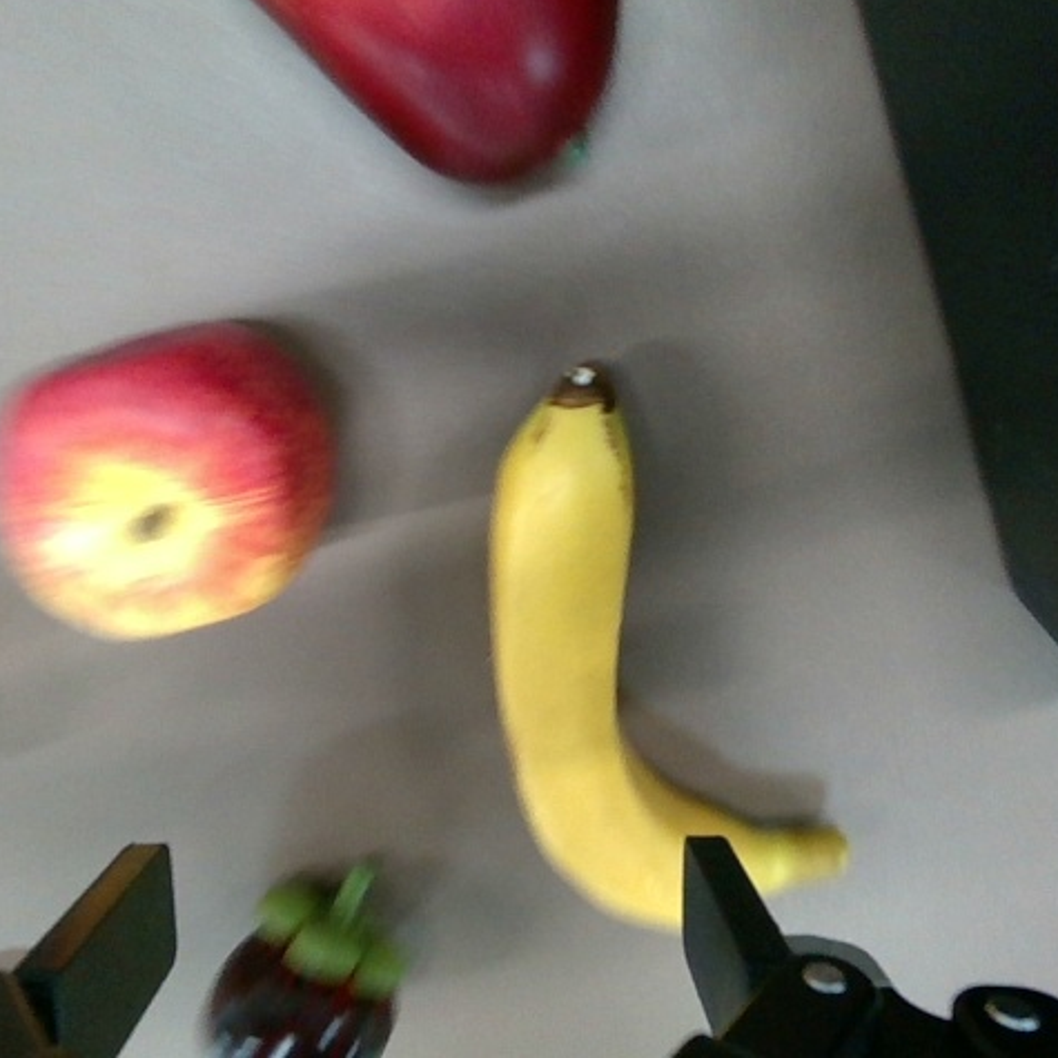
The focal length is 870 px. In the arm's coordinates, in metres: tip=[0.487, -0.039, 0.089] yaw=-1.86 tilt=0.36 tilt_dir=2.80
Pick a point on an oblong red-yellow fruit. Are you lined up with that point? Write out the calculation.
Oblong red-yellow fruit: pixel (459, 67)
Where the gripper would land: (457, 595)
Gap right in the picture ≈ 0.008 m
Gap up in the picture ≈ 0.136 m
Picture right, in the arm's axes = (cos(yaw), sin(yaw)) = (cos(-1.86), sin(-1.86)) = (-0.285, -0.958)
Picture up, in the arm's axes = (-sin(yaw), cos(yaw)) = (0.958, -0.285)
Move = gap right × picture right + gap up × picture up = 0.008 × (-0.285, -0.958) + 0.136 × (0.958, -0.285) = (0.128, -0.046) m
New position = tip + move = (0.487, -0.039) + (0.128, -0.046) = (0.615, -0.085) m
Distance to move = √(0.128² + (-0.046)²) = 0.136 m
Lined up (within 0.02 m)? 0.136 ≥ 0.02, so no
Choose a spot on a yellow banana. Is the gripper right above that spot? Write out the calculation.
Yellow banana: pixel (564, 658)
Where the gripper would land: (457, 595)
Gap right in the picture ≈ 0.029 m
Gap up in the picture ≈ 0.000 m
Picture right, in the arm's axes = (cos(yaw), sin(yaw)) = (cos(-1.86), sin(-1.86)) = (-0.285, -0.958)
Picture up, in the arm's axes = (-sin(yaw), cos(yaw)) = (0.958, -0.285)
Move = gap right × picture right + gap up × picture up = 0.029 × (-0.285, -0.958) + 0.000 × (0.958, -0.285) = (-0.008, -0.028) m
New position = tip + move = (0.487, -0.039) + (-0.008, -0.028) = (0.479, -0.067) m
Distance to move = √((-0.008)² + (-0.028)²) = 0.029 m
Lined up (within 0.02 m)? 0.029 ≥ 0.02, so no
